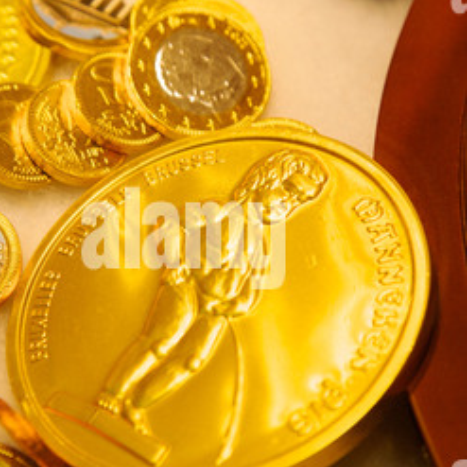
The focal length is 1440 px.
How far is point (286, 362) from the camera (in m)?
0.315
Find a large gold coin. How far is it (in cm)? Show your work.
Location: (220, 326)
Edge pixels: (31, 420), (413, 208)
Span in pixels = sqrt((413 - 31)**2 + (420 - 208)**2) = 437 px
Physical span ~ 9.7 cm
Depth = focal length * physical span / span in pixels = 1440 * 9.7 / 437 = 32.0 cm
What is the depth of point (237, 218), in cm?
33.4
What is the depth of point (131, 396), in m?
0.316
